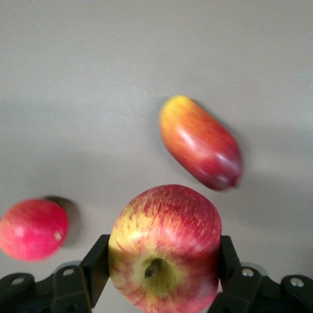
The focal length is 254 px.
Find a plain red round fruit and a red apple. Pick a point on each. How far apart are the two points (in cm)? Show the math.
Plain red round fruit: pixel (32, 230), depth: about 29.0 cm
Red apple: pixel (166, 243), depth: about 12.7 cm
Difference across the image: about 16.9 cm
Depth difference = 29.0 - 12.7 = 16.3 cm
Straight-line distance = sqrt(difference across the image^2 + depth difference^2) = sqrt(16.9^2 + 16.3^2) = 23.5 cm
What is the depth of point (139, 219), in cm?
13.2
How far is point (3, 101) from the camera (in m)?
0.337
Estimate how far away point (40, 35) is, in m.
0.321
